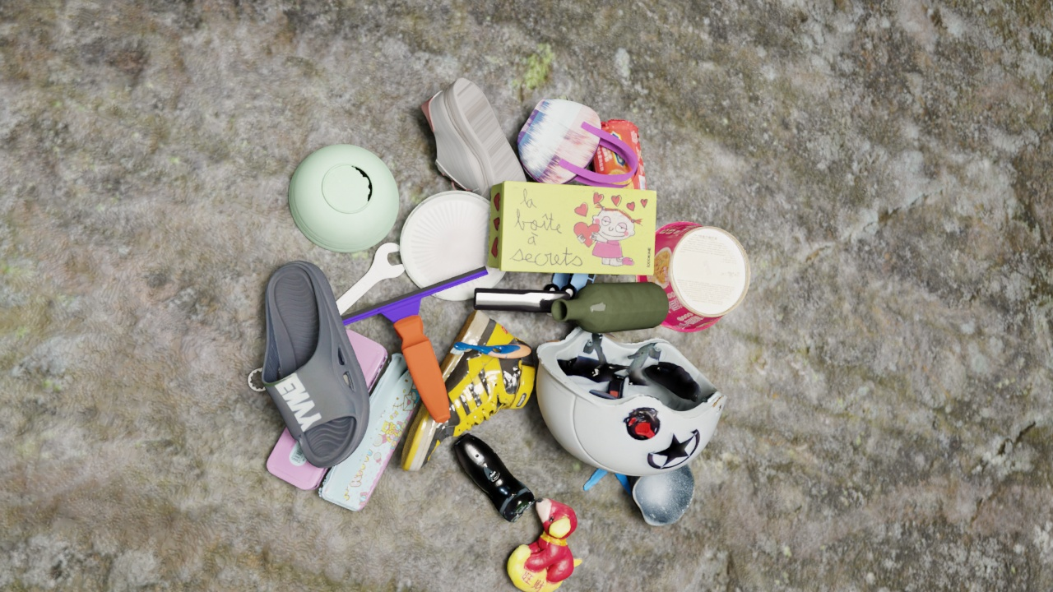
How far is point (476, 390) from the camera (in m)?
0.989
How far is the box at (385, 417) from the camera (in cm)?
100.6
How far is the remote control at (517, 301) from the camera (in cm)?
104.7
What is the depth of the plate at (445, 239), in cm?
105.5
